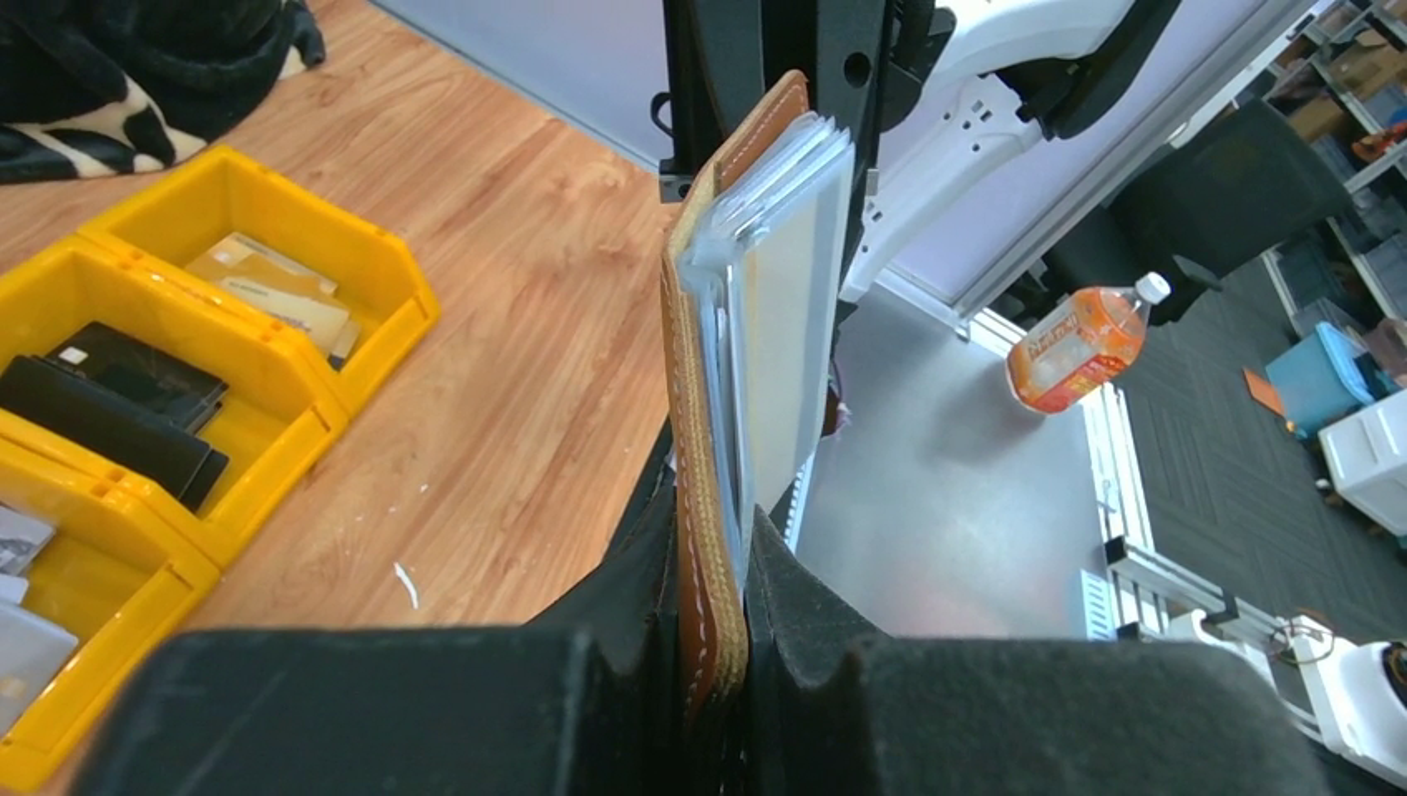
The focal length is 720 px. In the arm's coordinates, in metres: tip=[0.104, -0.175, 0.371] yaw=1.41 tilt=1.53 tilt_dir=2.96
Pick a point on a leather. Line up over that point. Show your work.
Leather: at (710, 606)
Where the gripper would land: (457, 777)
Gap right in the image ≈ -0.018 m (as if seen from straight overhead; perspective puts the point's pixel right of the landing spot)
Gap up in the image ≈ -0.042 m (as if seen from straight overhead; perspective puts the point's pixel above the landing spot)
Image right, in the arm's axes = (cos(yaw), sin(yaw)) = (cos(1.41), sin(1.41)) = (0.160, 0.987)
Image up, in the arm's axes = (-sin(yaw), cos(yaw)) = (-0.987, 0.160)
Move = gap right × image right + gap up × image up = -0.018 × (0.160, 0.987) + (-0.042) × (-0.987, 0.160) = (0.039, -0.024) m
New position = tip + move = (0.104, -0.175) + (0.039, -0.024) = (0.143, -0.199) m
Distance to move = √(0.039² + (-0.024)²) = 0.046 m
Lined up before moving (within 0.02 m)? 0.046 ≥ 0.02, so no
